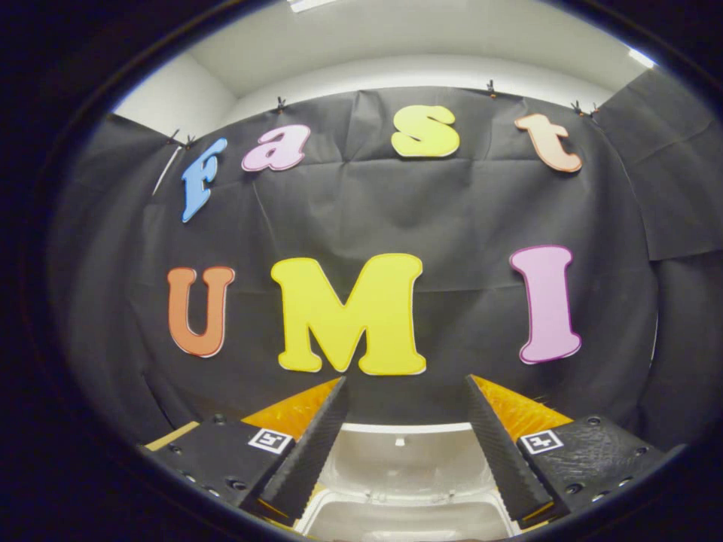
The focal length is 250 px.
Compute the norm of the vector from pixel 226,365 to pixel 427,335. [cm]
54.6 centimeters.
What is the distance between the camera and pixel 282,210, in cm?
58.9 centimeters.
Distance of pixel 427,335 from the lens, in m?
0.478 meters.
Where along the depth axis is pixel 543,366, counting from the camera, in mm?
398 millimeters.
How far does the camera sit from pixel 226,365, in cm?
54.2 centimeters.
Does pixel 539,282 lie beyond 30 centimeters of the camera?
Yep.
